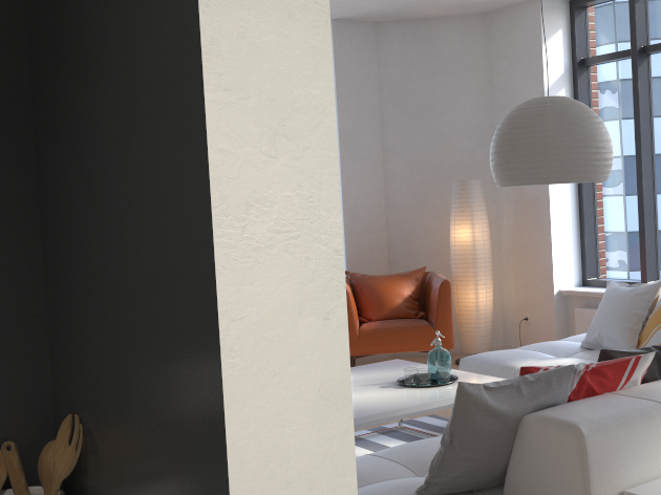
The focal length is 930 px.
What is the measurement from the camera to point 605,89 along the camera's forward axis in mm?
7535

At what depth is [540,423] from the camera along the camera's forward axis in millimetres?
2915

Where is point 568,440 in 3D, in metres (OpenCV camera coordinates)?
(0.73, 0.59, 2.82)

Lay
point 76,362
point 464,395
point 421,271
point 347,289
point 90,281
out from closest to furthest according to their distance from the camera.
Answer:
point 90,281
point 76,362
point 464,395
point 347,289
point 421,271

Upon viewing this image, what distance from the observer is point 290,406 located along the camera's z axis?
96 cm

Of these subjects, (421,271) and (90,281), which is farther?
(421,271)

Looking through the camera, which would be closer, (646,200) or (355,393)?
(355,393)

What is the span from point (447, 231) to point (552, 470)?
17.7ft

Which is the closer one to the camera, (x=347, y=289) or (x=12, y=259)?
(x=12, y=259)

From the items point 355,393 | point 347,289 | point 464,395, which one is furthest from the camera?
point 347,289

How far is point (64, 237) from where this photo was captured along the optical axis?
52.2 inches

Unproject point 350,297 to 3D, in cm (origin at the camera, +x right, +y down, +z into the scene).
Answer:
(16, 38, 709)

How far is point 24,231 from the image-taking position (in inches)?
55.6

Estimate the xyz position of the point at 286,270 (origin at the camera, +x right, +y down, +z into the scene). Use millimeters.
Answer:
(-44, 23, 960)

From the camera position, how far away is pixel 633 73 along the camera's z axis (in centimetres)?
714

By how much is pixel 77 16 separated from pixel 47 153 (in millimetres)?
238

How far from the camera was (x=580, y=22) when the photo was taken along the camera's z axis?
763 cm

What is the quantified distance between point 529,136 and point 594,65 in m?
3.72

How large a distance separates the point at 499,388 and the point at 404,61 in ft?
18.4

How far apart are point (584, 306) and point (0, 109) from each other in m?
6.66

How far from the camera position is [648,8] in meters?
7.11

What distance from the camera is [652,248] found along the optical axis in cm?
721

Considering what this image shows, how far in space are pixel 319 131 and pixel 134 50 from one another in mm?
241
